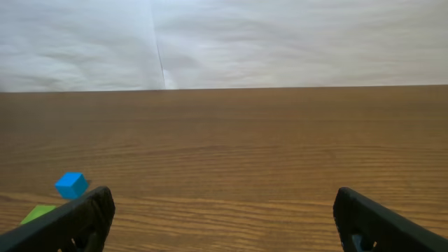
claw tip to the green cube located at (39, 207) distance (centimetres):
30.4
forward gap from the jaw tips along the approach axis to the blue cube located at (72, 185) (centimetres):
16.7
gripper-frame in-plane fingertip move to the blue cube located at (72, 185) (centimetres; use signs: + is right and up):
(-21.5, -14.8)
